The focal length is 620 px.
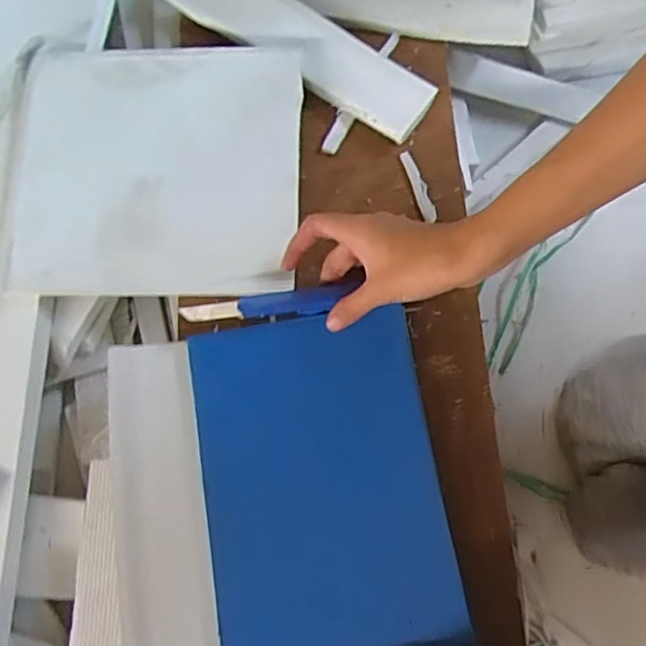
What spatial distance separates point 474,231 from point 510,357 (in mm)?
176

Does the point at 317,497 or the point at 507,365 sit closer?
the point at 317,497

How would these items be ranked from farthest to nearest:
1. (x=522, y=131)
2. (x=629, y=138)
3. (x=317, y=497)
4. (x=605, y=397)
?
(x=522, y=131), (x=605, y=397), (x=317, y=497), (x=629, y=138)

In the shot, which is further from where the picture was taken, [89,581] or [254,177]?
[254,177]

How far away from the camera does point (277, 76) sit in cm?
50.5

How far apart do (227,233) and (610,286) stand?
12.46 inches

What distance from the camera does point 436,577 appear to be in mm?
378

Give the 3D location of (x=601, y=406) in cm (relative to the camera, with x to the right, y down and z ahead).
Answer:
(21.5, 6.4, 46.0)

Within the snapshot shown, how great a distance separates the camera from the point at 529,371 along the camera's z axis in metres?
0.494

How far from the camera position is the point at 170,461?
1.401 ft

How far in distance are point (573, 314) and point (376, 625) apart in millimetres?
295

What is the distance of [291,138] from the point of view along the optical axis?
19.56 inches

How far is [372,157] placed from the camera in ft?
1.661

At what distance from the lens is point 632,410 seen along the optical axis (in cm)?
44.9

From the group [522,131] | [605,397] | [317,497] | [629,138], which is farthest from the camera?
[522,131]

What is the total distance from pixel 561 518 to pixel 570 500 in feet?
0.050

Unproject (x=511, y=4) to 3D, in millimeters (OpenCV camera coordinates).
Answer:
(154, -258, 515)

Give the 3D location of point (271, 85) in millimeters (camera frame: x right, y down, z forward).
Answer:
(-39, -184, 504)

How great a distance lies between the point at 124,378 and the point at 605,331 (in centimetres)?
37.5

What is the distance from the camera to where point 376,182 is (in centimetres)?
49.6

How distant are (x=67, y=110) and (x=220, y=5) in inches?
5.84

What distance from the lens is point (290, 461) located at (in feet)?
1.403

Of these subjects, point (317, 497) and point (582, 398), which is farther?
point (582, 398)
